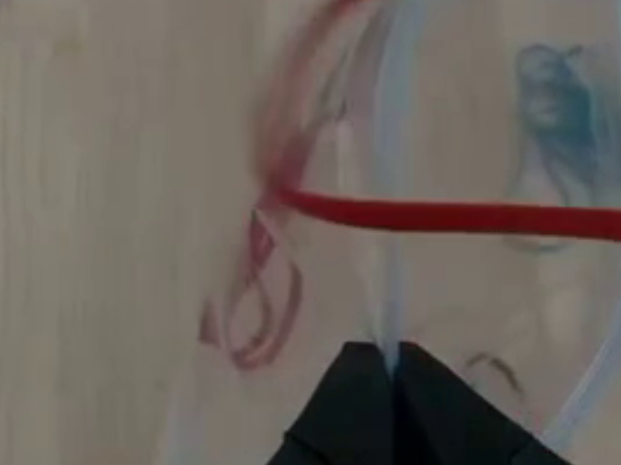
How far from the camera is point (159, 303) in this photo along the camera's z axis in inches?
12.59

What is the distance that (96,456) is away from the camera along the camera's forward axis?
292 mm

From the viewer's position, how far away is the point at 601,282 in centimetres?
35.5

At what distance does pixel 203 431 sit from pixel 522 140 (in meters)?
0.202

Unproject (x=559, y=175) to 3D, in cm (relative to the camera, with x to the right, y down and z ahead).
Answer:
(12.0, -2.7, 36.1)

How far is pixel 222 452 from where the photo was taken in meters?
0.302

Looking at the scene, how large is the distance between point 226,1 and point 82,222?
0.139 meters

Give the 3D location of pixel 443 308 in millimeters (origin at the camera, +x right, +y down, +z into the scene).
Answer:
(59, 34, 333)

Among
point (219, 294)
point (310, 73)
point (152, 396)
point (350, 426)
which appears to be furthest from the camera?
point (310, 73)

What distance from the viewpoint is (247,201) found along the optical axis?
0.345m

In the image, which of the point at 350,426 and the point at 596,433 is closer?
the point at 350,426

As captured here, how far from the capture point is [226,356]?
0.316 metres

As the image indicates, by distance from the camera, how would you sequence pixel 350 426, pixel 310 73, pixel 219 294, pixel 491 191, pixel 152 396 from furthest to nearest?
pixel 310 73 → pixel 491 191 → pixel 219 294 → pixel 152 396 → pixel 350 426

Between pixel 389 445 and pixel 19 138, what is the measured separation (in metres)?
0.301

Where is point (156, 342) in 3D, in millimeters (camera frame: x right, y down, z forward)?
(-64, 46, 313)

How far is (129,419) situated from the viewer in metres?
0.300

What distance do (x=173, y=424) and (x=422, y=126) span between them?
7.01 inches

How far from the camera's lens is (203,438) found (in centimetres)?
30.3

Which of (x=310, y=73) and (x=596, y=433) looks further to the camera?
(x=310, y=73)

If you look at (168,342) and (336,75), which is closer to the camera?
(168,342)

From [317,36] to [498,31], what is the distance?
0.094 m

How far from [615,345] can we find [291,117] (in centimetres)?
18.9

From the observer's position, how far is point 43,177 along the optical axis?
33.0cm
